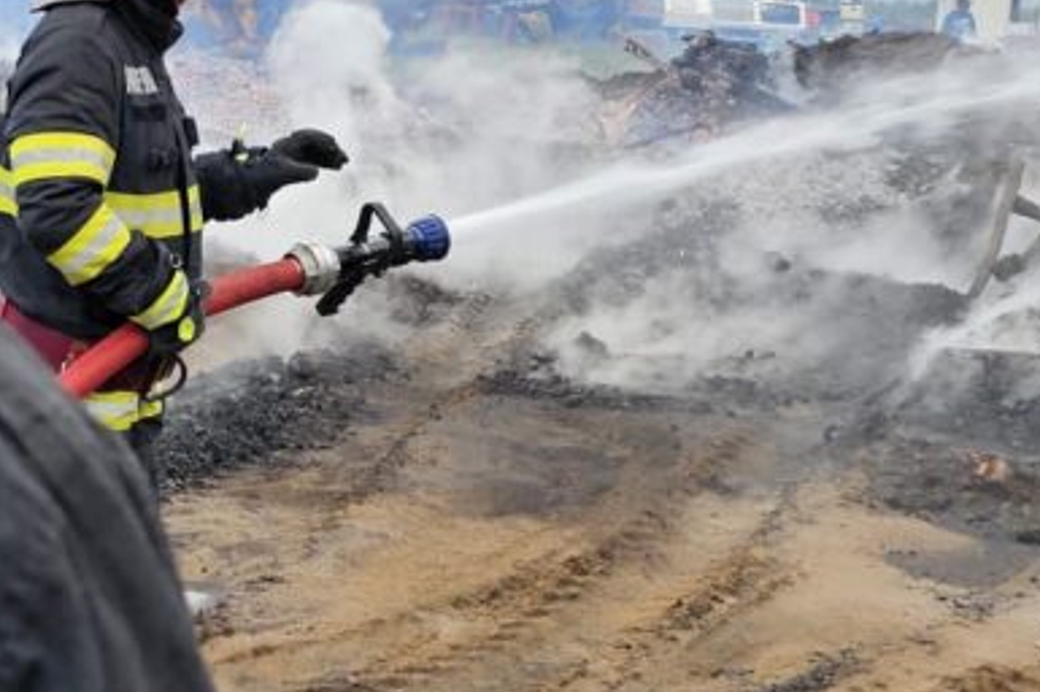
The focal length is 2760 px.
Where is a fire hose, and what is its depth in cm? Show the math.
Position in the image: (276, 282)
Opposite edges: (66, 374), (441, 220)
Apparent span = √((441 - 66)² + (374 - 220)²) = 405 px
Physical span ≈ 69.0 cm
Depth = focal length × physical span / apparent span = 2760 × 69.0 / 405 = 470.2 cm
